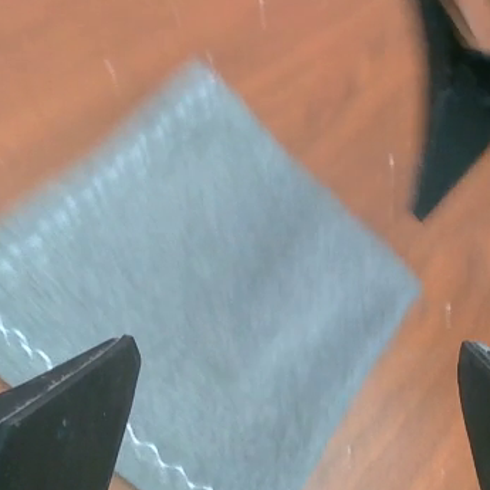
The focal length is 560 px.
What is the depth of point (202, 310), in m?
0.377
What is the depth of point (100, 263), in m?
0.361
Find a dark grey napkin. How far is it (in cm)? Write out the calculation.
Location: (189, 240)
Edge pixels: (59, 181), (331, 430)
Apparent size = √((331 − 59)² + (430 − 181)²) = 369 px
Physical size ≈ 25.1 cm
Distance = focal length × physical size ÷ apparent size = 560 × 25.1 ÷ 369 = 38.1 cm
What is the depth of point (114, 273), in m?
0.363
